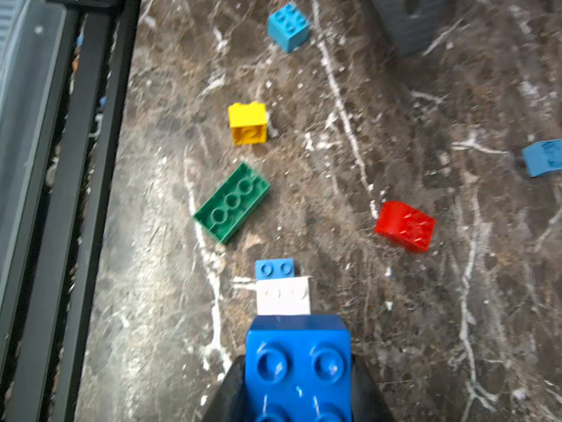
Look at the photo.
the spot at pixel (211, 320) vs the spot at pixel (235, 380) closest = The spot at pixel (235, 380).
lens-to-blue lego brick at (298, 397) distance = 7.5 cm.
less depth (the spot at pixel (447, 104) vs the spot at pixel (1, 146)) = The spot at pixel (1, 146).
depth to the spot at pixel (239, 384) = 7.5 cm.
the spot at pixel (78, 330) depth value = 22.0 cm.
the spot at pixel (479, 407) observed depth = 23.4 cm.
